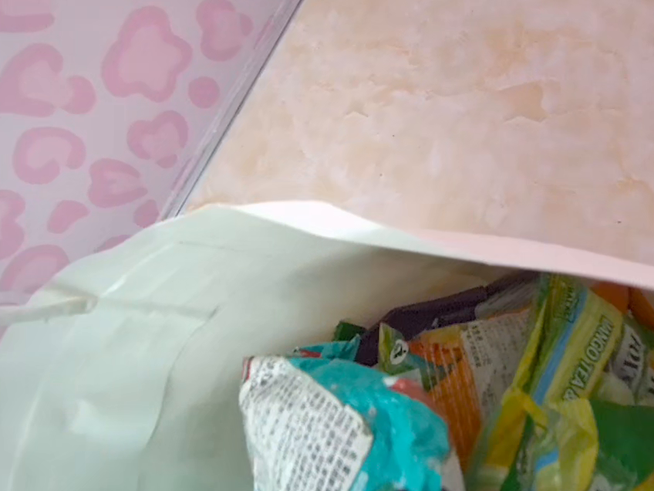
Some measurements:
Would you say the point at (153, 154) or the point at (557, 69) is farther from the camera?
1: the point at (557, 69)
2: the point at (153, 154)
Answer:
2
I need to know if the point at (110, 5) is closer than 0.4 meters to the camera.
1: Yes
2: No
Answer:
2
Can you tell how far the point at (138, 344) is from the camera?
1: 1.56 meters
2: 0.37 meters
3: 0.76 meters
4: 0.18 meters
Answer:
4
